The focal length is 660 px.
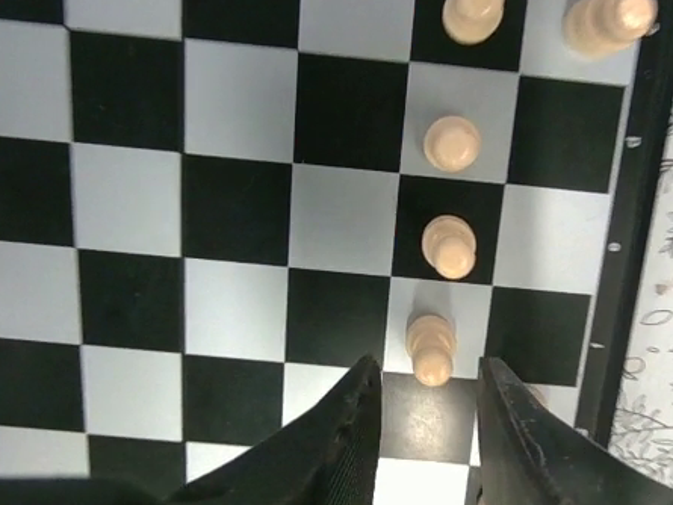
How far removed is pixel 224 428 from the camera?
21.9 centimetres

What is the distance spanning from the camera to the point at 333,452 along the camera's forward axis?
0.289ft

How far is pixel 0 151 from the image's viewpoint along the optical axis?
208 mm

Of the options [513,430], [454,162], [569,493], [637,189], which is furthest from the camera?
[637,189]

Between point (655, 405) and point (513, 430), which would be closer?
point (513, 430)

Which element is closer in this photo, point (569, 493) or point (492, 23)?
point (569, 493)

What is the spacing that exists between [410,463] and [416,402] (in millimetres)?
22

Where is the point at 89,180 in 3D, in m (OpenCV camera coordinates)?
(-0.071, -0.021, 0.207)

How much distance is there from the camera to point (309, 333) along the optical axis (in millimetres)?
208

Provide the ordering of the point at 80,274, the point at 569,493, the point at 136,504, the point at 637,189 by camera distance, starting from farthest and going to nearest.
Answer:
1. the point at 80,274
2. the point at 637,189
3. the point at 569,493
4. the point at 136,504

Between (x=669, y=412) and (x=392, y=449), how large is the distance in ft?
0.33

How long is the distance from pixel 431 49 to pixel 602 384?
11.7 cm

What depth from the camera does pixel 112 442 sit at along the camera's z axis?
22.5 centimetres

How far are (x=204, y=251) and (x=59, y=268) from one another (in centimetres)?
4.5

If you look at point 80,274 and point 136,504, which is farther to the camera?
point 80,274

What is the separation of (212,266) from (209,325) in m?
0.02

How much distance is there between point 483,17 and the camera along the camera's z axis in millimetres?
159

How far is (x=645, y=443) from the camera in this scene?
0.717ft

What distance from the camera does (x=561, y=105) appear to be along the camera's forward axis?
0.18 metres

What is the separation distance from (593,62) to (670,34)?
0.02 meters

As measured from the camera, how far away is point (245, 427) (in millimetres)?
218

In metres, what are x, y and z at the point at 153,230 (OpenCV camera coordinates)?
(-0.054, -0.006, 0.208)

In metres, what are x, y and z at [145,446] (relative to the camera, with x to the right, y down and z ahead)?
(-0.062, 0.065, 0.224)
